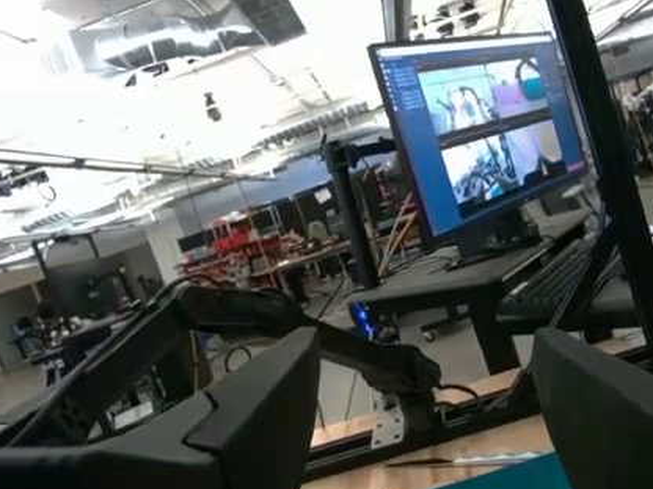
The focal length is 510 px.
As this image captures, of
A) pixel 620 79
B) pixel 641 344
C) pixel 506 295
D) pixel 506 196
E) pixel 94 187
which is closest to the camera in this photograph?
pixel 641 344

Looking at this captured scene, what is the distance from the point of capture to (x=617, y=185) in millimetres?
644

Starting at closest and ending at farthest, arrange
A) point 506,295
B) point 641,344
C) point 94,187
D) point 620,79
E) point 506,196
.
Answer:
point 641,344
point 506,295
point 506,196
point 620,79
point 94,187

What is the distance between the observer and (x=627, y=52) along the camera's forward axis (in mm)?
4728

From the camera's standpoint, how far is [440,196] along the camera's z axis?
3.458ft

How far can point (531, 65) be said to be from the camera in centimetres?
128.8

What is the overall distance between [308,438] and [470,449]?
2.169 feet

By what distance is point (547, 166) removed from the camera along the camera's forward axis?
127.4 cm

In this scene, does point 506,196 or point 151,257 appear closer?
point 506,196

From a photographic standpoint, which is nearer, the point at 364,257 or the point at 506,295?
the point at 506,295

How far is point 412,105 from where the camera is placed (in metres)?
1.047

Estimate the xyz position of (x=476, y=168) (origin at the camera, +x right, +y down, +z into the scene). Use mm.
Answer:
(341, -172, 1127)

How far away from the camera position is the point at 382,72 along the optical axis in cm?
102.0

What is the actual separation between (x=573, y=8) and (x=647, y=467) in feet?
2.388

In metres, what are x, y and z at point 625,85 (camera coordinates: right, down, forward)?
(2.984, -1.597, 4.801)

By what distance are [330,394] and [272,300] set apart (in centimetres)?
320.1

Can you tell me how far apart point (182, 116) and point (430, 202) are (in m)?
4.907

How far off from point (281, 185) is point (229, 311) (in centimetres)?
533.6

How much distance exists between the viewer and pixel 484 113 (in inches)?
45.84

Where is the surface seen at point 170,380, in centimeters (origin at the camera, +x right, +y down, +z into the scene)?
(-132.8, 117.1, 449.5)

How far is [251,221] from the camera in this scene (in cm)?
569.7

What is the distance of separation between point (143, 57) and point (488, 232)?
4.102m

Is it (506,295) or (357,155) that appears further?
(357,155)
